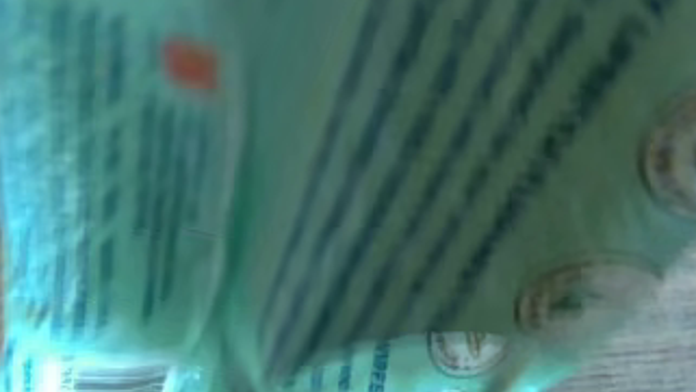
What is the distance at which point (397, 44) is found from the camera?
0.08 meters

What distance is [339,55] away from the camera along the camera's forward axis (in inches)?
3.12

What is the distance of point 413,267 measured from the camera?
9.1 centimetres

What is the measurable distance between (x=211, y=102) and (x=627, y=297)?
59 mm

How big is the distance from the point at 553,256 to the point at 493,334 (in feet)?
0.05

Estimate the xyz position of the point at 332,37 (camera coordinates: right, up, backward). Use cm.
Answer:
(-0.2, 1.8, -7.8)

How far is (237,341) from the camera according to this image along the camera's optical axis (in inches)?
3.96

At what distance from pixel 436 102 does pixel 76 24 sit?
44mm

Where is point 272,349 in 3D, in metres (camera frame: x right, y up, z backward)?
(-0.011, -0.022, -0.099)

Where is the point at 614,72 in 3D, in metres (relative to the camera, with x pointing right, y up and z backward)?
(0.029, 0.013, -0.076)

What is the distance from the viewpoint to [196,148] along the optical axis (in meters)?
0.09

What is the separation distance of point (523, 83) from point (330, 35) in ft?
0.07

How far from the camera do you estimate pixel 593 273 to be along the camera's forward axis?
0.295 ft

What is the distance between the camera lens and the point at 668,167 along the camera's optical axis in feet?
0.26

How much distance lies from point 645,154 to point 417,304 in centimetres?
3.4

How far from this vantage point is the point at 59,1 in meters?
0.08

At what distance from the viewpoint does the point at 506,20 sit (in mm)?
75
